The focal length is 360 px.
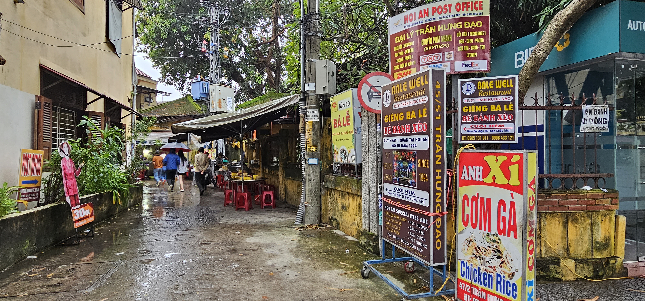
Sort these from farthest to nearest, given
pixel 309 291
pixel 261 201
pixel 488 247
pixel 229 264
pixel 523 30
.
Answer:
pixel 261 201, pixel 523 30, pixel 229 264, pixel 309 291, pixel 488 247

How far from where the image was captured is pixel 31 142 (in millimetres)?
6820

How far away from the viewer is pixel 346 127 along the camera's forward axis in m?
6.20

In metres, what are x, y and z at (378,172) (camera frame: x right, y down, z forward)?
(0.80, 0.31, 5.12)

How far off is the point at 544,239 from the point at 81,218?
6.71 m

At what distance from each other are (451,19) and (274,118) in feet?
21.3

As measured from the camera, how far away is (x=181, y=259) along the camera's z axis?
16.3 feet

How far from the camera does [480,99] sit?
3.98 metres

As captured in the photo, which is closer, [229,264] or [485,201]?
[485,201]

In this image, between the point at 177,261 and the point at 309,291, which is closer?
the point at 309,291

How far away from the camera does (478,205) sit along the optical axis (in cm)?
321

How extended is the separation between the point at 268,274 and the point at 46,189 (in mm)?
4308

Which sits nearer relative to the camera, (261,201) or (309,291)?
(309,291)

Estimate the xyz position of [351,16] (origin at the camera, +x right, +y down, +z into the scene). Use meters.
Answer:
(0.70, -3.20, 8.57)

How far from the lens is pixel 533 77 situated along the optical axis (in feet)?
14.7

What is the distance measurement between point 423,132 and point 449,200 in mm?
1107

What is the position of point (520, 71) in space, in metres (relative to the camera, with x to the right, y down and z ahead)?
(2.62, -1.05, 4.75)

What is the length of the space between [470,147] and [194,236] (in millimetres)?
4944

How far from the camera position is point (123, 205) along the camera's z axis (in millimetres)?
8945

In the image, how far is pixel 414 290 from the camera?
152 inches

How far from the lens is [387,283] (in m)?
3.88

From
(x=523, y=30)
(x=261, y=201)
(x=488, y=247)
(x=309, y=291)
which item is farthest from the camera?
(x=261, y=201)

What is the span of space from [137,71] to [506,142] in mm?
31670
